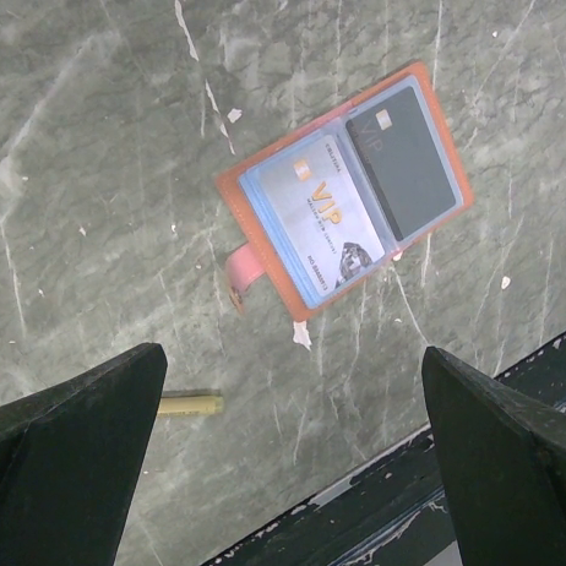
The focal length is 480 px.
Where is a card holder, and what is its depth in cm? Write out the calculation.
Pixel: (338, 196)
Edges: (297, 129), (377, 267)
Apparent span = √((377 - 297)² + (267 - 129)²) = 160 px
Physical span ≈ 10.1 cm
Depth = focal length · physical span / apparent span = 480 · 10.1 / 160 = 30.3 cm
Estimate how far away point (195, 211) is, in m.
0.274
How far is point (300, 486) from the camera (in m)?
0.337
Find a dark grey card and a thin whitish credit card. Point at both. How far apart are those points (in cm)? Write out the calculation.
Dark grey card: pixel (390, 134), depth ≈ 31.0 cm
Thin whitish credit card: pixel (308, 186), depth ≈ 28.9 cm
Offset in the image plane ≈ 6.6 cm
Depth offset = 31.0 - 28.9 = 2.1 cm
Straight-line distance = √(offset in the image plane² + depth offset²) = √(6.6² + 2.1²) = 6.9 cm
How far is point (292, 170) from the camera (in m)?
0.285
